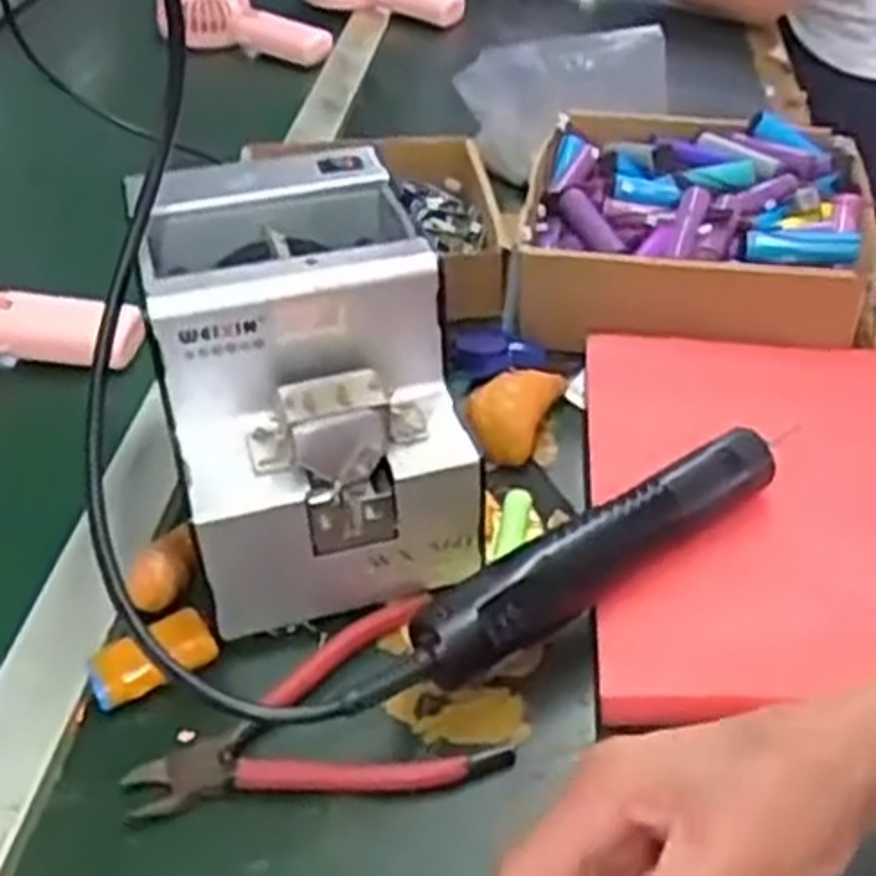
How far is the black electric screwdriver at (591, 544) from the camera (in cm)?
50.7
